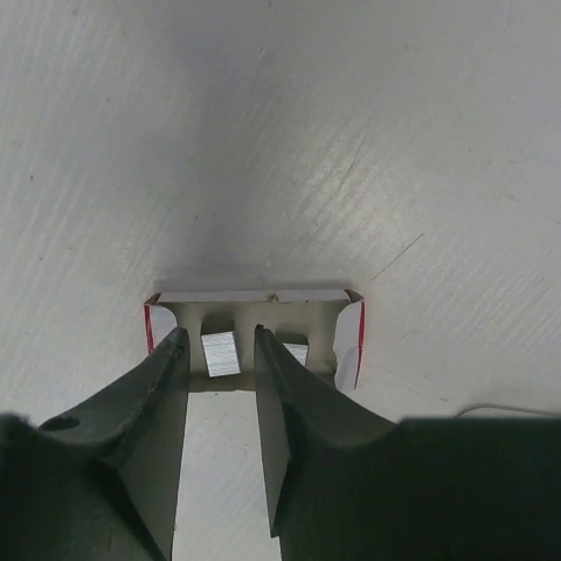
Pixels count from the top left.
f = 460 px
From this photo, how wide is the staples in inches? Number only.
0.4
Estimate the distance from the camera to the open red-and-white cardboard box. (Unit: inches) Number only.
6.3
